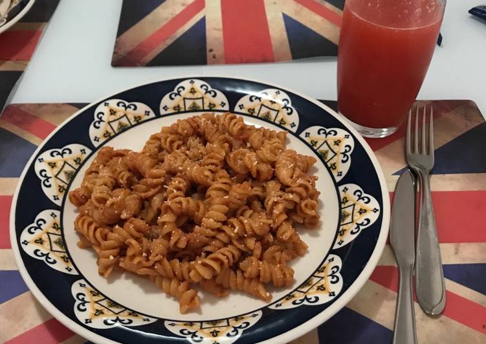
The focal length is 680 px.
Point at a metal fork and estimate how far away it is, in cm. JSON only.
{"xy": [427, 218], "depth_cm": 49.6}
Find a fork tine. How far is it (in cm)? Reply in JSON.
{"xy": [423, 132], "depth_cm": 56.8}
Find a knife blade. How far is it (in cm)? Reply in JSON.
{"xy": [404, 220], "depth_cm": 49.2}
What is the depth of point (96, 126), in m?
0.541
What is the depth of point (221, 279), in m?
0.446
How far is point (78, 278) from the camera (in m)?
0.447
